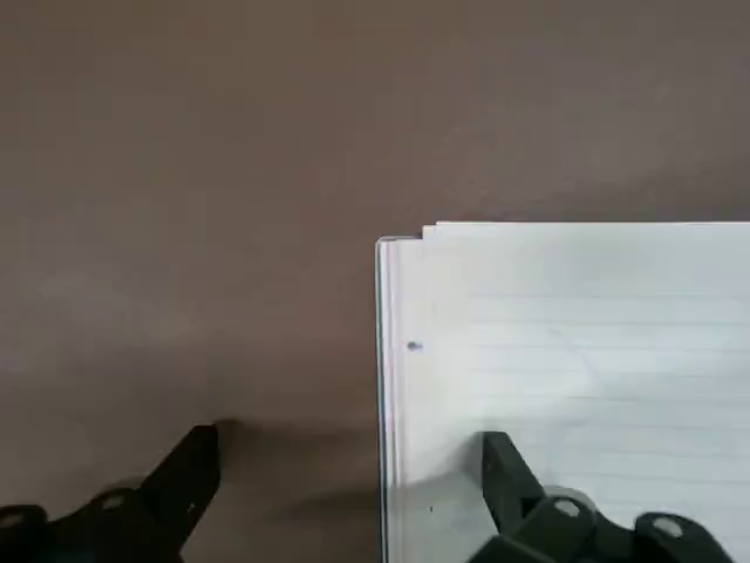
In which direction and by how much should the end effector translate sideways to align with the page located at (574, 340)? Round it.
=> 0.07 meters right.
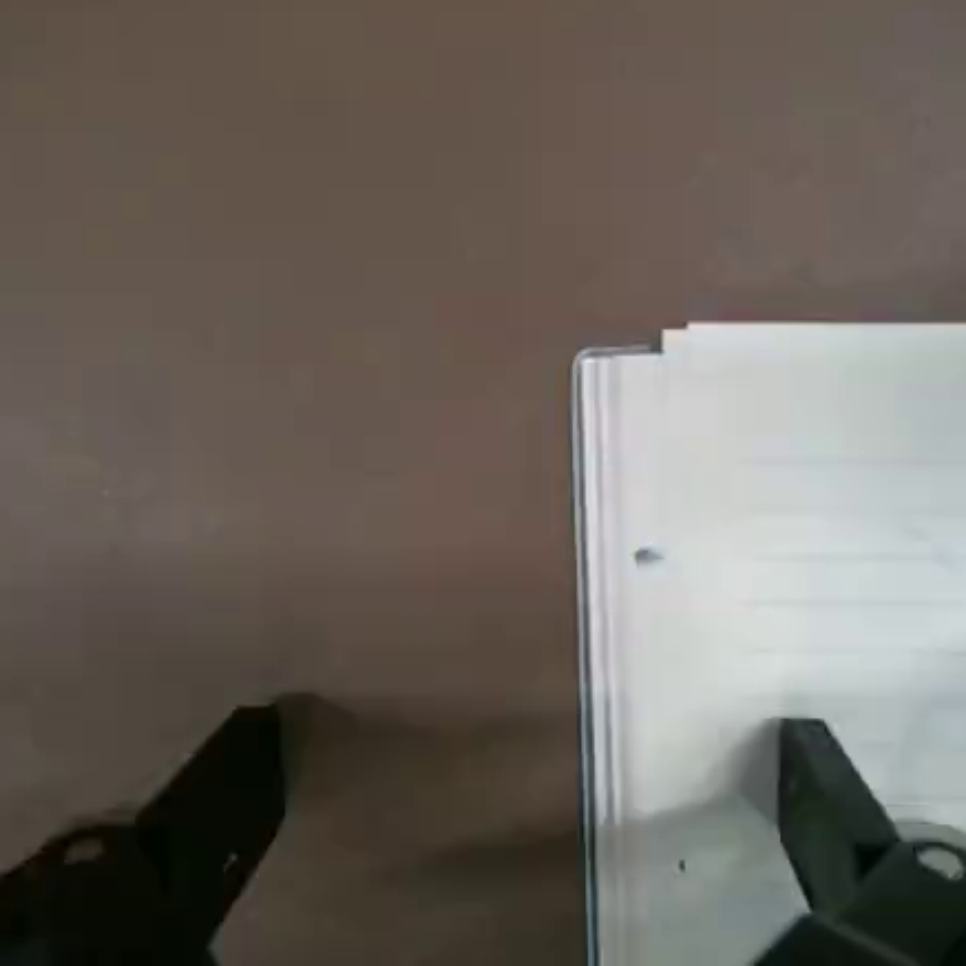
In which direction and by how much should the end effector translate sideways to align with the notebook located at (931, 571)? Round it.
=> 0.07 meters right.
